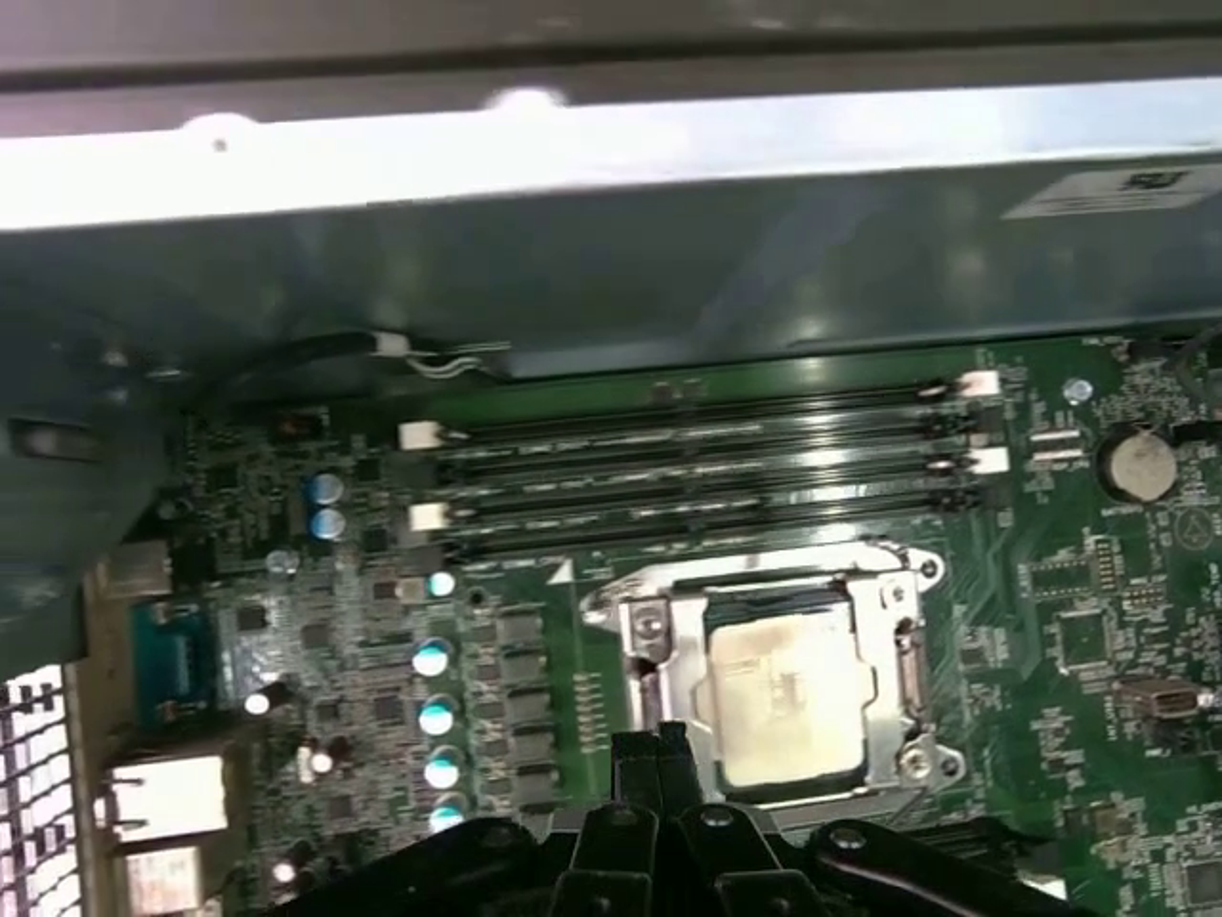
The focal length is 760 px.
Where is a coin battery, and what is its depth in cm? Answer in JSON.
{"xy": [1138, 459], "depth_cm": 21.5}
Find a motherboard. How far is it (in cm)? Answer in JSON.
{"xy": [1070, 631], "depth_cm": 21.8}
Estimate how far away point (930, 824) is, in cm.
21.1
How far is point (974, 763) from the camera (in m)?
0.213
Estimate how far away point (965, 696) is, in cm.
21.4
